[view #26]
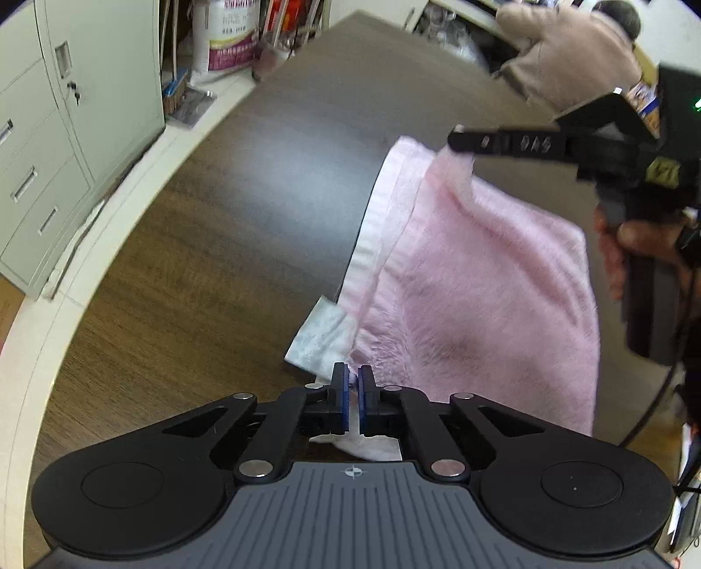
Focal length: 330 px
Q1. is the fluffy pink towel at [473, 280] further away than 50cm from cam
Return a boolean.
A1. False

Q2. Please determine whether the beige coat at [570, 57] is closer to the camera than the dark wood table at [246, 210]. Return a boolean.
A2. False

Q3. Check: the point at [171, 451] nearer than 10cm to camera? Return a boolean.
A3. True

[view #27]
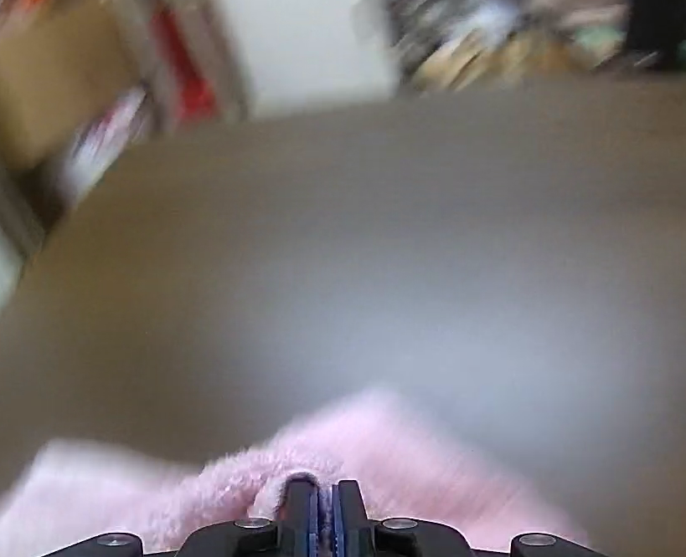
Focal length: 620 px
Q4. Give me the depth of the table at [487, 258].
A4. 37.1cm

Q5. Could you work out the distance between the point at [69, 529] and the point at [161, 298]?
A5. 18.2cm

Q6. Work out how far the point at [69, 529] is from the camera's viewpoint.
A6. 28.6cm

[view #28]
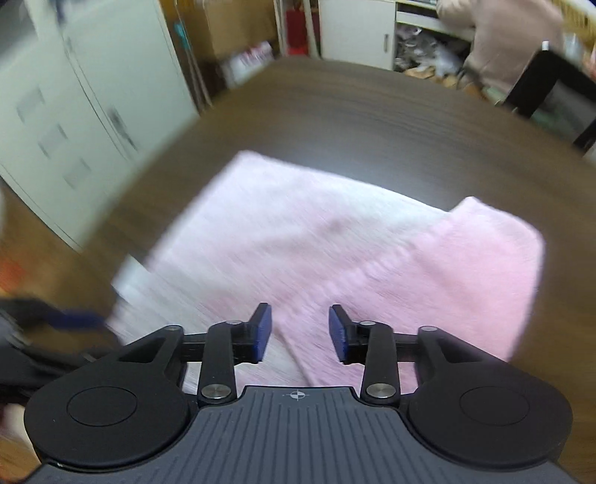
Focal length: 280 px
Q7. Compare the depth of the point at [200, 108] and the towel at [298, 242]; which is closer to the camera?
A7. The towel at [298, 242]

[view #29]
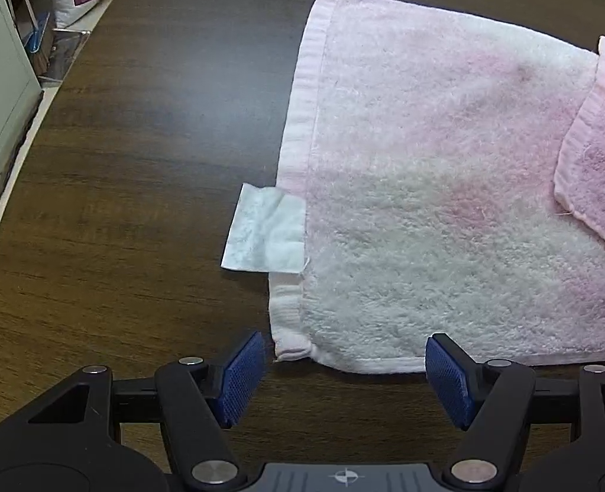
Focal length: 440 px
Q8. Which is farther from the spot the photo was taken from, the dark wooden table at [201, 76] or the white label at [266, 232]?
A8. The dark wooden table

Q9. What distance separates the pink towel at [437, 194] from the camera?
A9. 20.7cm

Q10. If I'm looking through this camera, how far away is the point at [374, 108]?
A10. 22.8cm

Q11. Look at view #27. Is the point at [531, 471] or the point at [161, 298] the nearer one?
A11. The point at [531, 471]

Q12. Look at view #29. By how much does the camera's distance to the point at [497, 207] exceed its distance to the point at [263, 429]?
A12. 4.8cm

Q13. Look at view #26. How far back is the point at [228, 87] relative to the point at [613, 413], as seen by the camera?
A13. 92.3cm

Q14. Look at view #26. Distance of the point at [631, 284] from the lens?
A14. 13.6cm

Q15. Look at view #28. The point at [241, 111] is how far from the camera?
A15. 40.2cm

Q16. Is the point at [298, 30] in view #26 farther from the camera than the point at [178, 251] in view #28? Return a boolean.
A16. True

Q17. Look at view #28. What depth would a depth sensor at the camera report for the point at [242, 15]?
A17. 105.0cm

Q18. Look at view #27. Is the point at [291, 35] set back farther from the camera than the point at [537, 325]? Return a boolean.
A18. True

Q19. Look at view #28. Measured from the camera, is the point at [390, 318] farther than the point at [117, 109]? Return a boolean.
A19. False

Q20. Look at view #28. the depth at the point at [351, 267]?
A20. 23.8cm

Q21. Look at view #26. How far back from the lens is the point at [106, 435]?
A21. 12.4cm

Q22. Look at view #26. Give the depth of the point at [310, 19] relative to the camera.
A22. 104.0cm

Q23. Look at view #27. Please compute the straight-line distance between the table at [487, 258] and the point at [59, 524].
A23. 29.0cm

